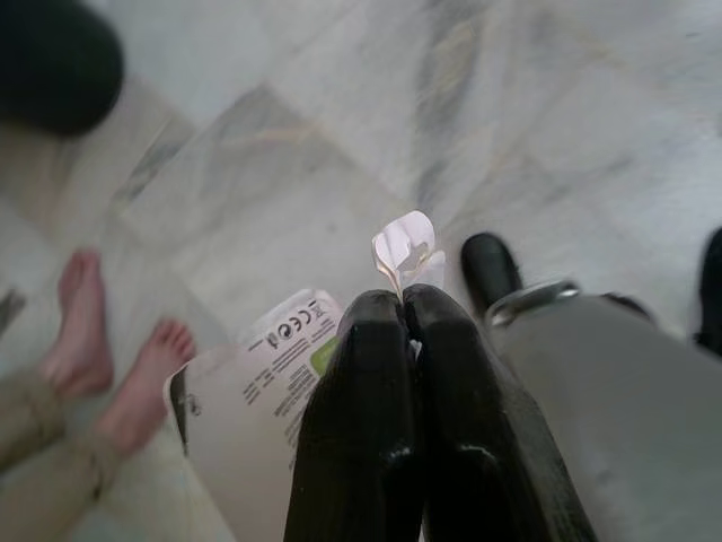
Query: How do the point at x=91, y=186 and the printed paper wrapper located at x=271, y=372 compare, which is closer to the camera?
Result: printed paper wrapper located at x=271, y=372
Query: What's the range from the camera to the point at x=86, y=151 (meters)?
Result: 0.823
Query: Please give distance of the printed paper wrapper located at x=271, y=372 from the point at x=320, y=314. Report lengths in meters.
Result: 0.027
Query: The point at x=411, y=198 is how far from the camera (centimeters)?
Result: 64.0
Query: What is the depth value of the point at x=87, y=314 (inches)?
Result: 29.0
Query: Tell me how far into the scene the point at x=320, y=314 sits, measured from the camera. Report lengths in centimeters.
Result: 16.4
